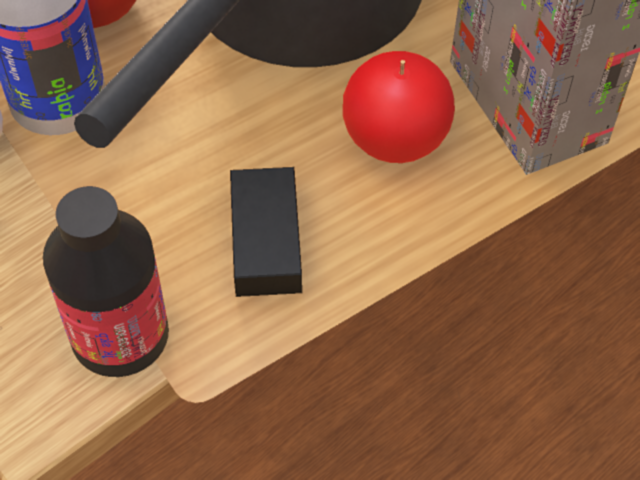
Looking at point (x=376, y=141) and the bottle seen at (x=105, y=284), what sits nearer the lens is the bottle seen at (x=105, y=284).
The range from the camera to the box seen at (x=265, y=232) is 707 millimeters.
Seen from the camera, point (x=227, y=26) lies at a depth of 796 millimeters.
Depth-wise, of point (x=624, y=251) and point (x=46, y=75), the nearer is point (x=46, y=75).
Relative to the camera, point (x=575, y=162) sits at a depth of 765 millimeters.
